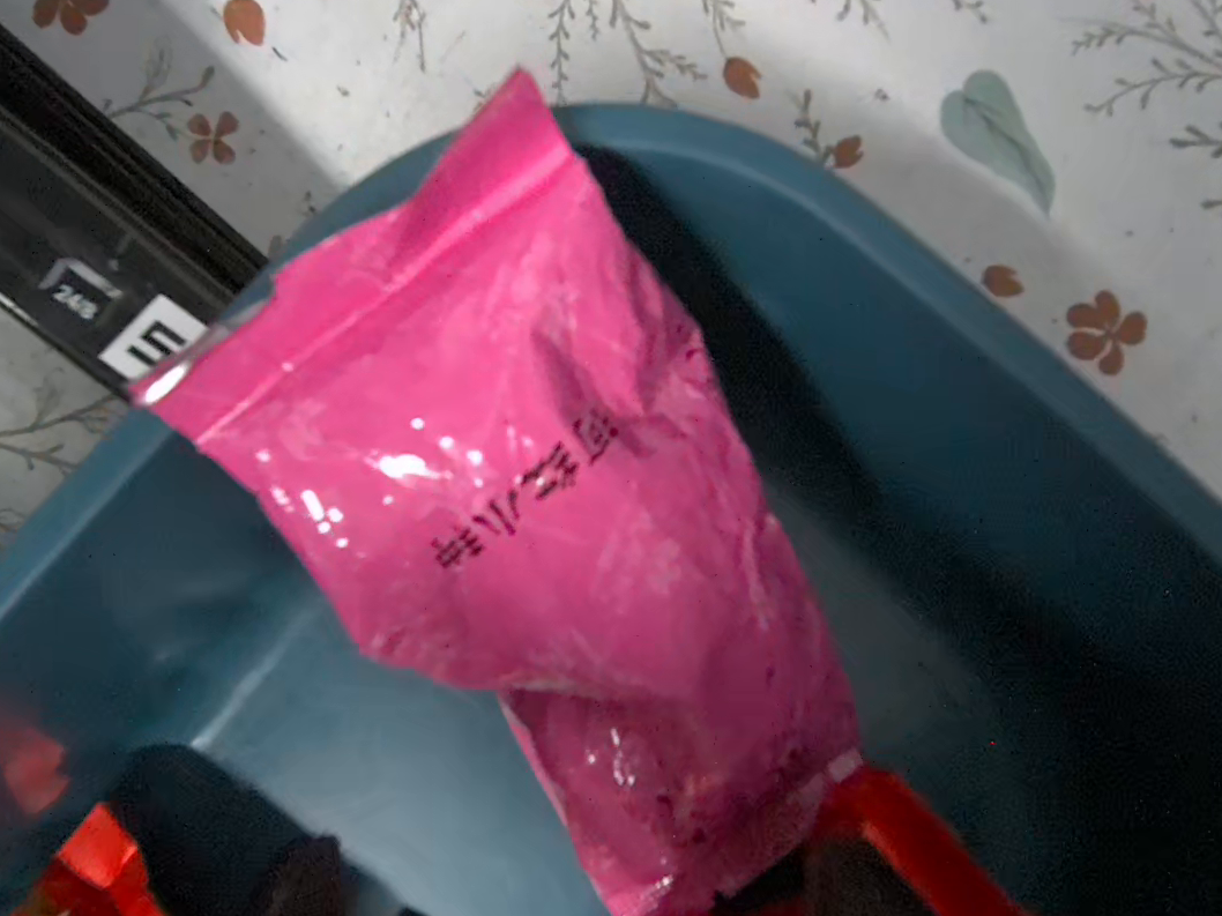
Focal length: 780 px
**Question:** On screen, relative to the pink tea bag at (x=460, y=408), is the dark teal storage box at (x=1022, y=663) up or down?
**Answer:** down

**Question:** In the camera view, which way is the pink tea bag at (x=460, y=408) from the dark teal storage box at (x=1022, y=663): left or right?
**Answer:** left

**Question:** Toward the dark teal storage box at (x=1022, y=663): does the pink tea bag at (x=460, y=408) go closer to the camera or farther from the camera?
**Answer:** farther

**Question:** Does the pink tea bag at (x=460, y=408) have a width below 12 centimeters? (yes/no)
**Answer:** yes

